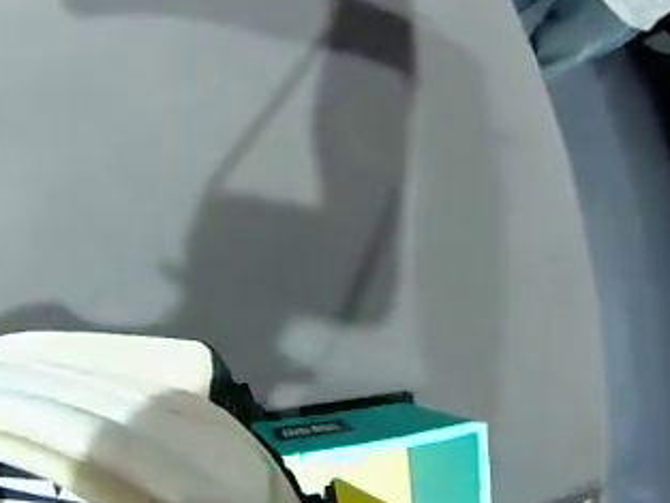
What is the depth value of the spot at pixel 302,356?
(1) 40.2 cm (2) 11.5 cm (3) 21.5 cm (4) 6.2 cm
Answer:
1
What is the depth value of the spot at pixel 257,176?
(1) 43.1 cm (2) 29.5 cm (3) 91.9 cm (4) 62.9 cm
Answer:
1
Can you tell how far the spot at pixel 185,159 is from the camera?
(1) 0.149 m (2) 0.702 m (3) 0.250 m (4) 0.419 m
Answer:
4
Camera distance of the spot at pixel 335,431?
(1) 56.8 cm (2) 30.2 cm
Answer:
2
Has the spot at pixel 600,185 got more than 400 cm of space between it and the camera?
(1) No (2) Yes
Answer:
1
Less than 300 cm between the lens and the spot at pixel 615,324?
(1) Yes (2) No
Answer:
1
